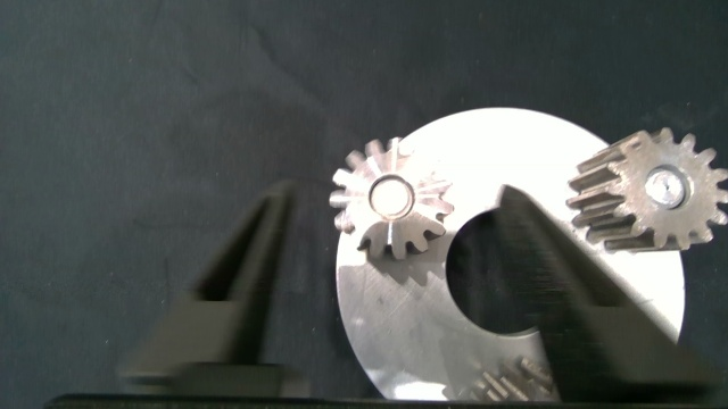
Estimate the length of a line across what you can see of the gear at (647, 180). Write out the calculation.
Physical size ≈ 4.1 cm
Edges: (646, 132), (649, 249)
Apparent size = √((649 - 646)² + (249 - 132)²) = 117 px
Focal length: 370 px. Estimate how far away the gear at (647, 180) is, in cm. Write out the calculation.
Depth = focal length · physical size / apparent size = 370 · 4.1 / 117 = 13.0 cm
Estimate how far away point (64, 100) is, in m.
0.17
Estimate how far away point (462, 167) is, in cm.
15.5
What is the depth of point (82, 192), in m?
0.17
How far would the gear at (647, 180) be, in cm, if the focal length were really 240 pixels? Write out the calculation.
Depth = focal length · physical size / apparent size = 240 · 4.1 / 117 = 8.4 cm
